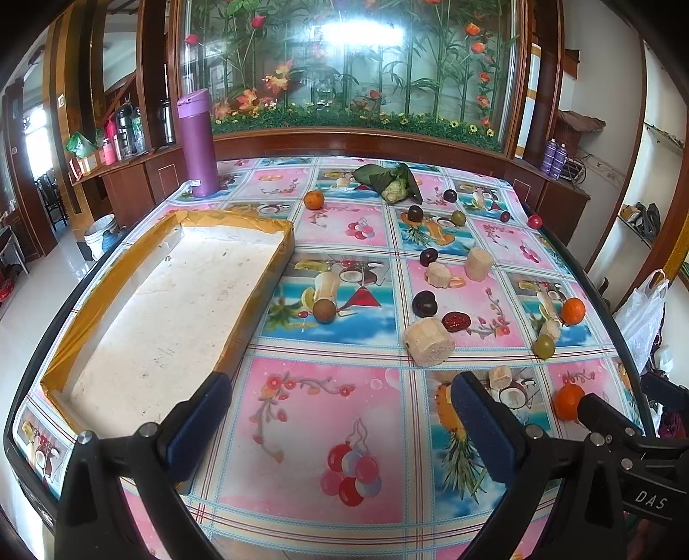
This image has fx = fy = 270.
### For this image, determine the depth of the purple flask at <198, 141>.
I'd say 38.4 centimeters.

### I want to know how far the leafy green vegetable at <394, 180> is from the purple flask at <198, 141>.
It comes to 37.3 centimeters.

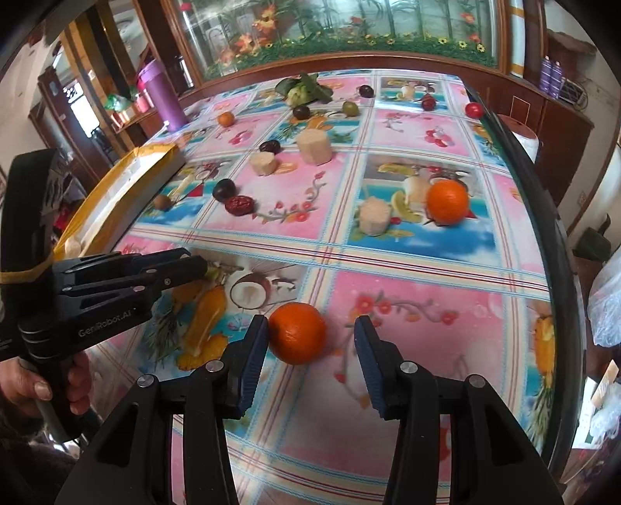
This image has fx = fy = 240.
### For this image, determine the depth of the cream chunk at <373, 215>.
I'd say 16.5 centimeters.

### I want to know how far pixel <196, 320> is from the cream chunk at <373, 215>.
It comes to 15.4 centimeters.

